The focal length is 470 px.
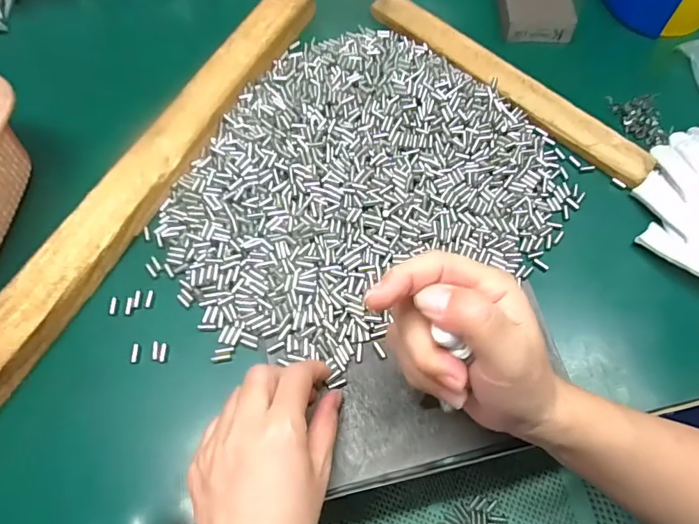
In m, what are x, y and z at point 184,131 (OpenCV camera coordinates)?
(-0.136, -0.109, 0.410)

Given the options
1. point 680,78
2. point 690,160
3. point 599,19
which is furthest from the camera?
point 599,19

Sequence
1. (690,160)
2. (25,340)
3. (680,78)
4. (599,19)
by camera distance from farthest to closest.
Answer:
(599,19)
(680,78)
(690,160)
(25,340)

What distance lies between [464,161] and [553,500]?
12.36 inches

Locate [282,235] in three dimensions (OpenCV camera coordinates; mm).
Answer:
(-50, -20, 372)

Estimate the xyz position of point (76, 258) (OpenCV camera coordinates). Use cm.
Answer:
(-19.6, -0.2, 36.4)

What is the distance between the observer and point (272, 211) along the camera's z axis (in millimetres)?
387

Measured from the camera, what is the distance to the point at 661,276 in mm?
348

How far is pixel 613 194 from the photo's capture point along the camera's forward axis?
1.253 ft

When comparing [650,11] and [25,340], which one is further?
[650,11]

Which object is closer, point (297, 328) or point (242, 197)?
point (297, 328)

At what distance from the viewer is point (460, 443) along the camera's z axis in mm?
305

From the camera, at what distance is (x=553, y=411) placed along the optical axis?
0.747 feet

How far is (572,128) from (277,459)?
0.36 m

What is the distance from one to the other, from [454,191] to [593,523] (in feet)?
1.03

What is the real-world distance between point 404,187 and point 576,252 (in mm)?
152

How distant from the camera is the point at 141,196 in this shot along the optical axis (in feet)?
1.27

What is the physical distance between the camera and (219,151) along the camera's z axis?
408mm

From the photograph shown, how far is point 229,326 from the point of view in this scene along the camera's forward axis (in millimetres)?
354

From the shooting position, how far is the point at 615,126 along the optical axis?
16.43 inches

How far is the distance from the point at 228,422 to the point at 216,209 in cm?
17.8

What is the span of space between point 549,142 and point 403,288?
29.2cm

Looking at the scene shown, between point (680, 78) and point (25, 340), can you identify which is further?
point (680, 78)
